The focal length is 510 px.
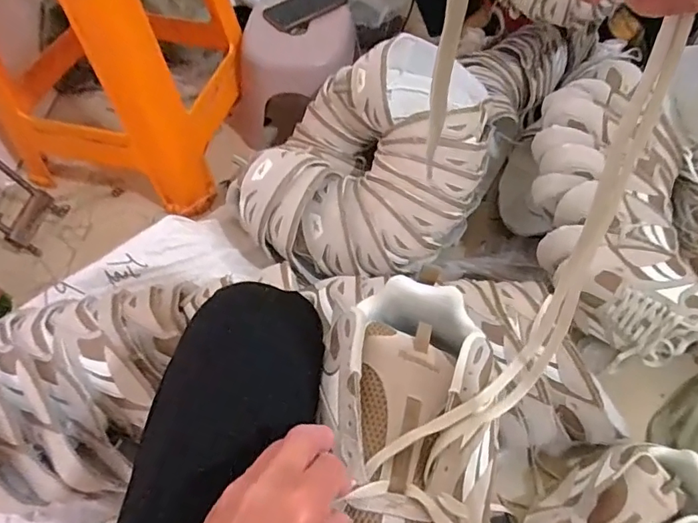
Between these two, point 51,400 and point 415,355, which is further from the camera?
point 51,400

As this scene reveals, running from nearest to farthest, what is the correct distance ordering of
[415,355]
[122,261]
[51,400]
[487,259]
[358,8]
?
[415,355], [51,400], [122,261], [487,259], [358,8]

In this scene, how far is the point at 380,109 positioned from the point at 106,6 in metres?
0.403

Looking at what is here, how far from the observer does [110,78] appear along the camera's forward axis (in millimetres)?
782

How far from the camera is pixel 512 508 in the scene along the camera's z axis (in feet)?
2.129

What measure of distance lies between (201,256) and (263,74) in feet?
1.334

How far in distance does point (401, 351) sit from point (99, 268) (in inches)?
20.81

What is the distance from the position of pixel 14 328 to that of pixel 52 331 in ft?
0.141

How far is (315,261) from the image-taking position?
731mm

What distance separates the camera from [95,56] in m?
0.759

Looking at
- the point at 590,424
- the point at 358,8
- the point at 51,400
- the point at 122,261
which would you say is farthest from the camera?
the point at 358,8

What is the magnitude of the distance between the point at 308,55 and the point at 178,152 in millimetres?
359

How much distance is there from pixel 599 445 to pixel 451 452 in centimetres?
45.0

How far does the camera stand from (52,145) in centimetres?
101.5

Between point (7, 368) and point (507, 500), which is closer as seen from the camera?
point (7, 368)

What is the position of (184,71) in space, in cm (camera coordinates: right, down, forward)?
(-36.4, -42.5, 116.9)

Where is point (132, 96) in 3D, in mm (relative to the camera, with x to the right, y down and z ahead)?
(-331, -255, 811)

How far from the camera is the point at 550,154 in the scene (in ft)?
2.391

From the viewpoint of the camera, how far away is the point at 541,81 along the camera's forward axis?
0.977 m

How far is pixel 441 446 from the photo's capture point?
1.071 feet

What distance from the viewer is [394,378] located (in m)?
0.345

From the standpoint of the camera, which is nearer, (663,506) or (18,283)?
(663,506)

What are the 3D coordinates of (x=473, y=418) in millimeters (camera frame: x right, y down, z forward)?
(85, 107, 343)
